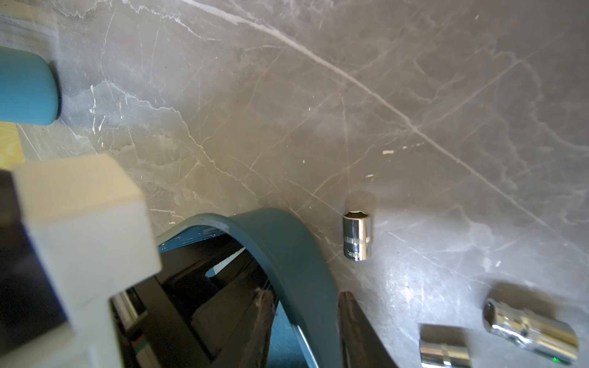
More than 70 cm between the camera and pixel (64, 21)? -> No
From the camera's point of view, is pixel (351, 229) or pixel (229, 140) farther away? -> Pixel (229, 140)
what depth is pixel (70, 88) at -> ~30.9 cm
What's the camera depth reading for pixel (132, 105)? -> ~24.3 cm
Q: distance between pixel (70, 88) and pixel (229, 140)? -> ~32.3 cm
